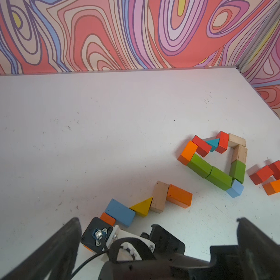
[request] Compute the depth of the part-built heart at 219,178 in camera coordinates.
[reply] 420 mm
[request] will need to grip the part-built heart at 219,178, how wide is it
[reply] 172 mm
